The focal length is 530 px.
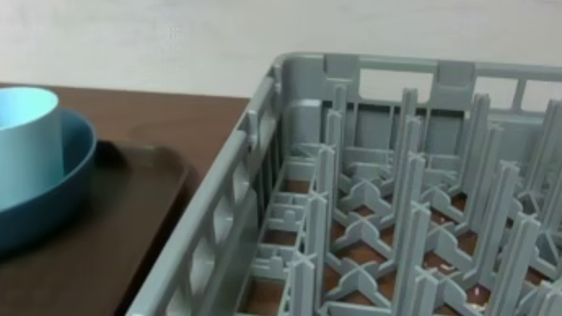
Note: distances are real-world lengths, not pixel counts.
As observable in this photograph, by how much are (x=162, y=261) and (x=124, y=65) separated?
461 mm

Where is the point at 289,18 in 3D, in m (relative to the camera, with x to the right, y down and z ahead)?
(0.009, -0.148, 0.576)

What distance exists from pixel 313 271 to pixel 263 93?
19.0 cm

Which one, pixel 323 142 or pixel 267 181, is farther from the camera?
pixel 323 142

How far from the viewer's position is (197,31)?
0.597 m

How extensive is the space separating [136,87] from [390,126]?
1.052 ft

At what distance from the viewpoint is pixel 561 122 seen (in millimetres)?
412

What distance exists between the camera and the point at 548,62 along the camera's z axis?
1.820ft

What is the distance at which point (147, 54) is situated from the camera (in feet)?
2.028

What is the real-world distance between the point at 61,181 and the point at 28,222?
0.035m

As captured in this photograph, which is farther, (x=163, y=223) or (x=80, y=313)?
(x=163, y=223)

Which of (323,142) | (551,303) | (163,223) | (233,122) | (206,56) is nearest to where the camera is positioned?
(551,303)

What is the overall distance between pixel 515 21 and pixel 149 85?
1.339 ft

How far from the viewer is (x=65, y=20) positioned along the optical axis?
0.613 metres

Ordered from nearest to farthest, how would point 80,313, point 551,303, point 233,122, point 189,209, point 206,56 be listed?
point 551,303 < point 189,209 < point 80,313 < point 233,122 < point 206,56

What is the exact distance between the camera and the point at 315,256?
0.293 metres

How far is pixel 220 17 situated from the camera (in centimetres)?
58.6

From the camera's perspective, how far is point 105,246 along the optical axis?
1.234 ft

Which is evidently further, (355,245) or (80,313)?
(355,245)

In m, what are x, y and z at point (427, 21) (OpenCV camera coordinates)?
(0.152, -0.140, 0.555)

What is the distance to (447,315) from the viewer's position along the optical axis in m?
0.320

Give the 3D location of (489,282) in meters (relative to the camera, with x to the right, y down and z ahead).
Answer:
(0.136, 0.081, 0.339)

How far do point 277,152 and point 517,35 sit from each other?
0.294 m
